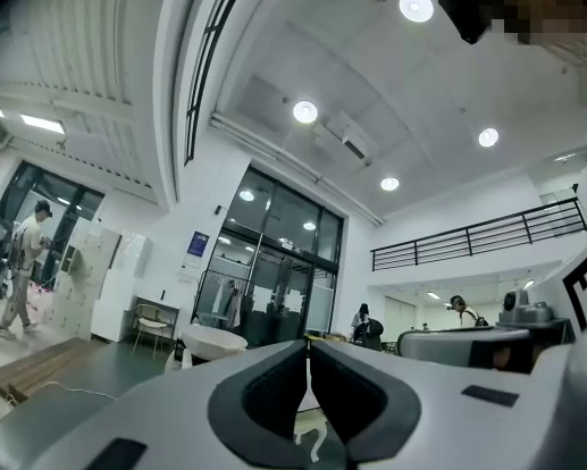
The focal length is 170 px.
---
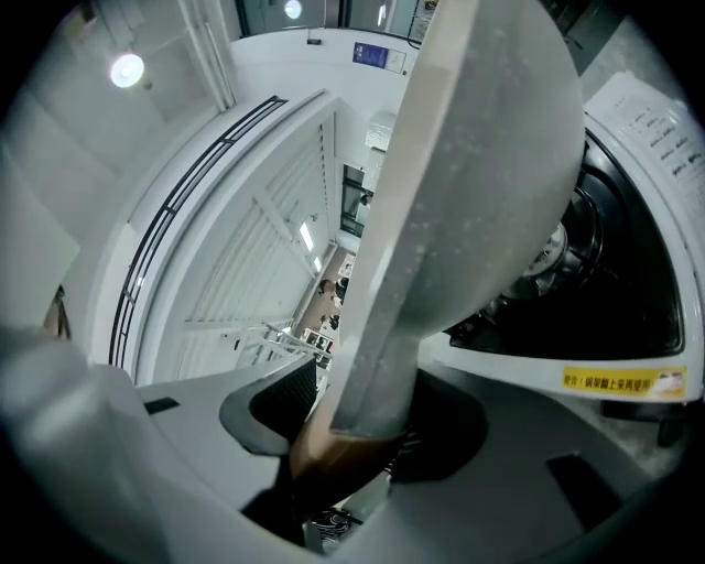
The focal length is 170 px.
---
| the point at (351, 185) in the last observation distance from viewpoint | 3.86 m. |
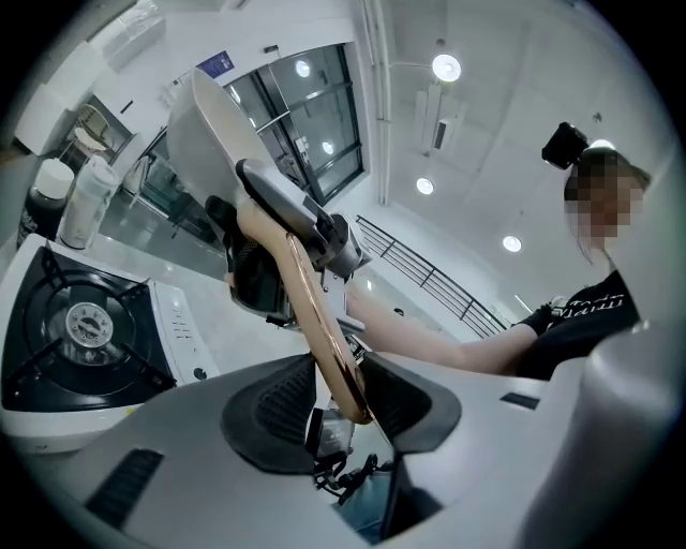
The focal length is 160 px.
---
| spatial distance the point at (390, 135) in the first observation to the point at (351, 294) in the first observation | 4.40 m. |
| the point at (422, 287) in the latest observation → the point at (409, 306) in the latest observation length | 0.62 m. |
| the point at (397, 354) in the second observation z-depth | 0.10 m. |
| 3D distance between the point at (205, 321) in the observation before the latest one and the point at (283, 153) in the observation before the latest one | 2.41 m. |
